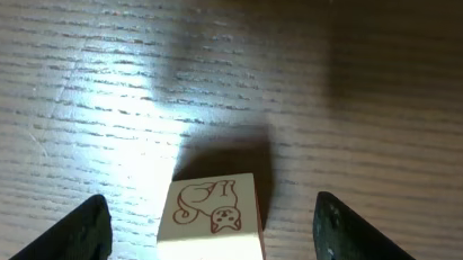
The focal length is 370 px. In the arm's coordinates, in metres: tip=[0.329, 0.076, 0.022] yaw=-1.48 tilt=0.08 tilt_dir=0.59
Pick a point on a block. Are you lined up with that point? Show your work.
Block: at (210, 229)
Spot straight below the gripper: (209, 156)
Gap right in the picture ~ 0.001 m
Gap up in the picture ~ -0.009 m
Picture right, in the arm's axes = (cos(yaw), sin(yaw)) = (cos(-1.48), sin(-1.48)) = (0.091, -0.996)
Picture up, in the arm's axes = (-sin(yaw), cos(yaw)) = (0.996, 0.091)
Move = gap right * picture right + gap up * picture up = 0.001 * (0.091, -0.996) + (-0.009) * (0.996, 0.091) = (-0.009, -0.002) m
Goal = tip + move = (0.329, 0.076) + (-0.009, -0.002) = (0.320, 0.074) m
Distance to move = sqrt((-0.009)**2 + (-0.002)**2) = 0.009 m
Lined up (within 0.02 m)? 0.009 < 0.02, so yes
